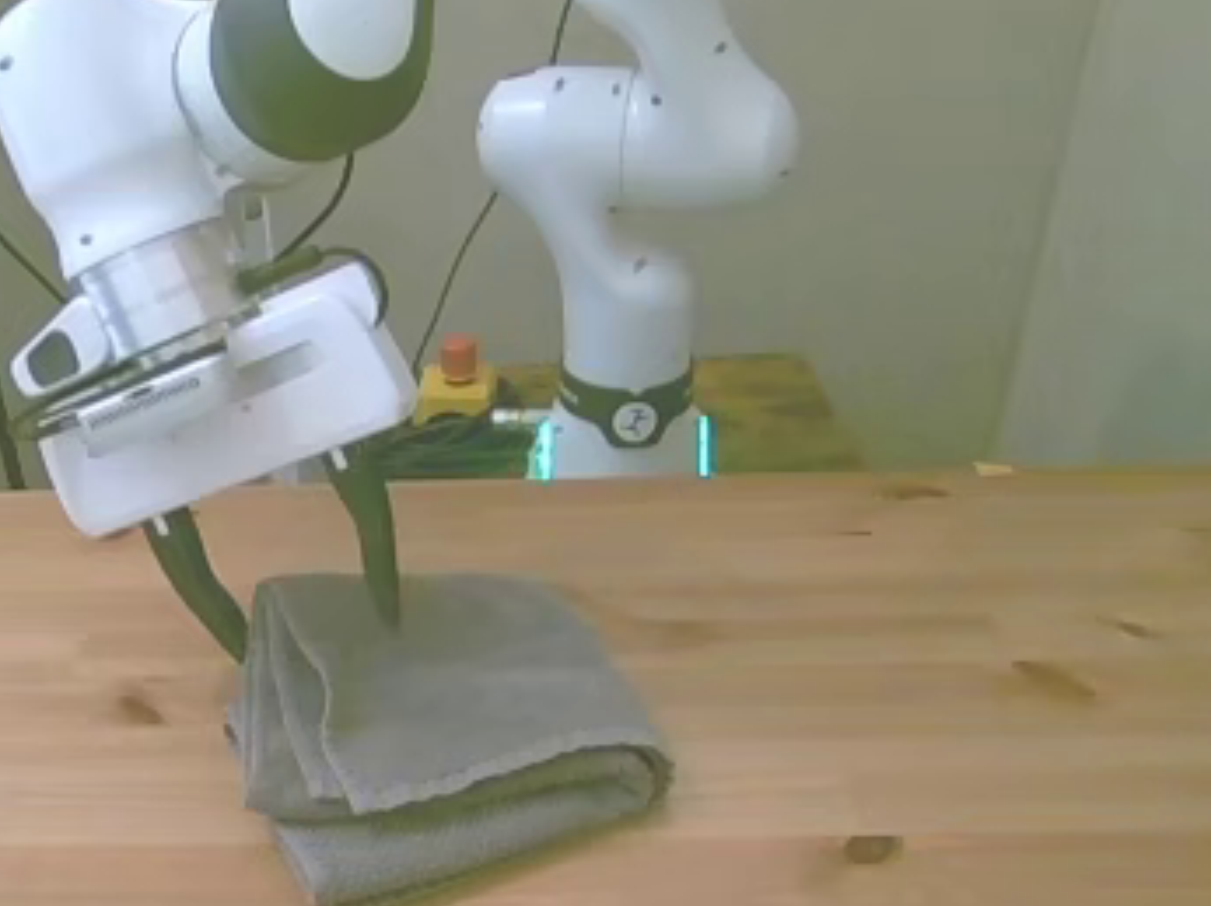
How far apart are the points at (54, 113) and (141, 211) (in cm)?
5.8
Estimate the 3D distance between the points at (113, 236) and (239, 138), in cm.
7.5
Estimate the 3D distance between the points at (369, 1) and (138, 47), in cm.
12.2
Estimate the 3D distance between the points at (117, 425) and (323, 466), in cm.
11.1
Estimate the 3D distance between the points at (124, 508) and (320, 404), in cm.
12.7
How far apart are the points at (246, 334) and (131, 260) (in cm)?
6.5
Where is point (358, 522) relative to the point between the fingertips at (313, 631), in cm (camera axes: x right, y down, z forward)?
2.6, -5.7, -4.0
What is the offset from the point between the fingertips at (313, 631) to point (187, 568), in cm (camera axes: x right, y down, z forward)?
-6.7, -3.4, -0.7
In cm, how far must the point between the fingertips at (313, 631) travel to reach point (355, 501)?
8.4
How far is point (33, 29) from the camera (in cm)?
63.2
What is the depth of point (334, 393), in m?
0.679
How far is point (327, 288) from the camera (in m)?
0.665
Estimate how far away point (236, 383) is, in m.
0.692
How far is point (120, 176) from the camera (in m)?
0.649
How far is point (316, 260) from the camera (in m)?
0.671
